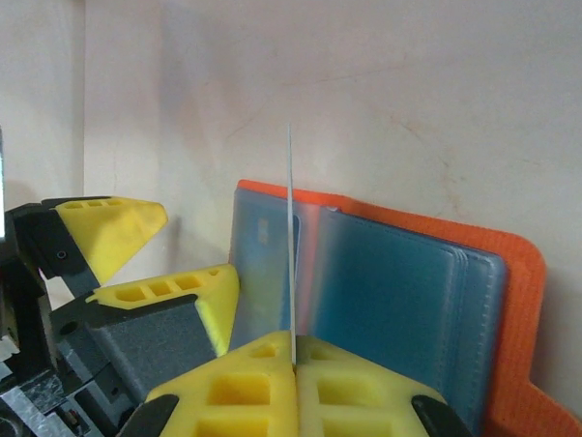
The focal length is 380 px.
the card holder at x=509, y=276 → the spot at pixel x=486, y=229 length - 1.3 cm
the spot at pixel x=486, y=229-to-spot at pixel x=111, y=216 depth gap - 14.2 cm
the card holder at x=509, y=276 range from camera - 8.9 cm
